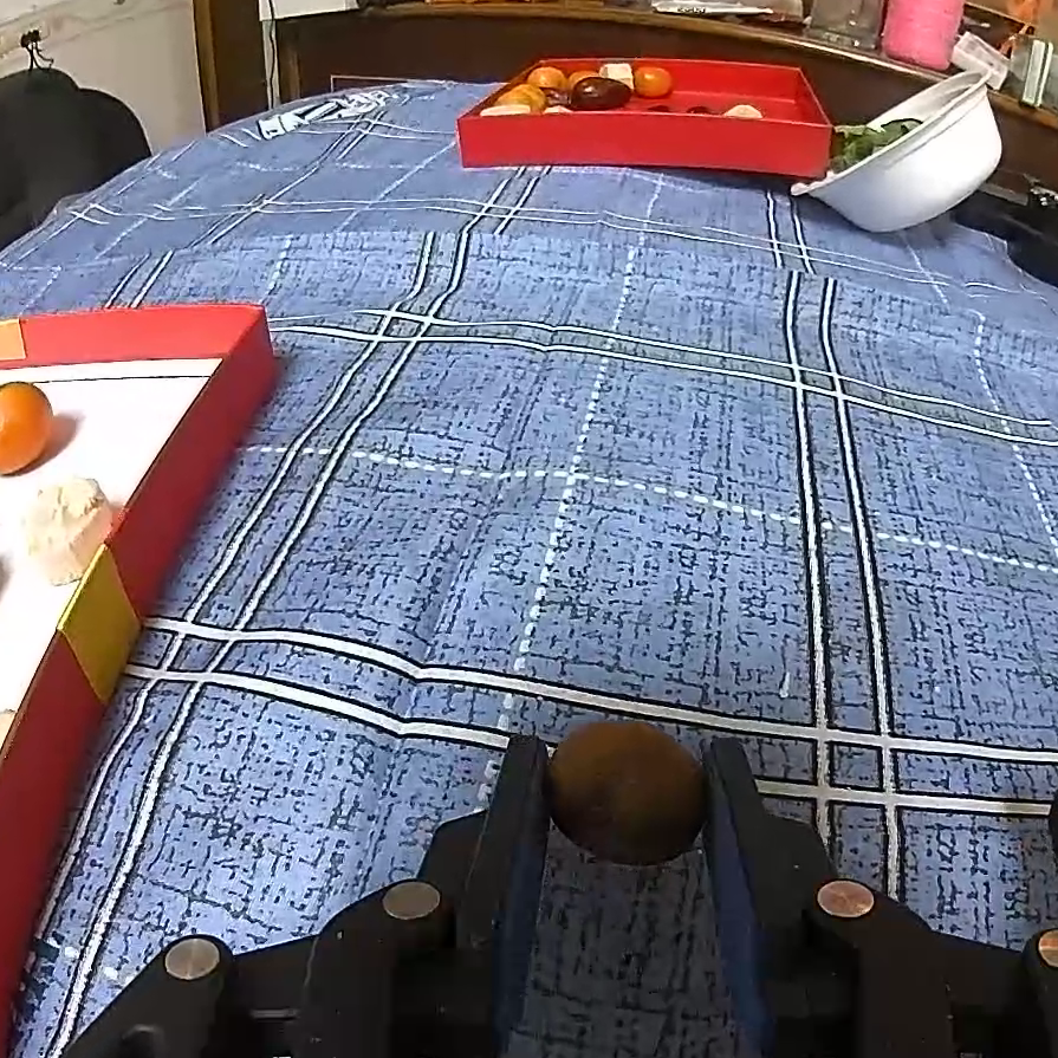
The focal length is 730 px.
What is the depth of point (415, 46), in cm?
78.0
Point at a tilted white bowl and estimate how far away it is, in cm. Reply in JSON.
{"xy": [919, 168], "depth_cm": 31.3}
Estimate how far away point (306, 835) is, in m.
0.129
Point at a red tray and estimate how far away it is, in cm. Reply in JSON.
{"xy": [162, 494], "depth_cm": 16.3}
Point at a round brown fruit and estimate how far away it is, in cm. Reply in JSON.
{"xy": [627, 803], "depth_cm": 10.6}
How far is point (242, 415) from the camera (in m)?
0.207
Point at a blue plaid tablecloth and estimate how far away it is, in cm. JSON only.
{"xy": [629, 446], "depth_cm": 21.8}
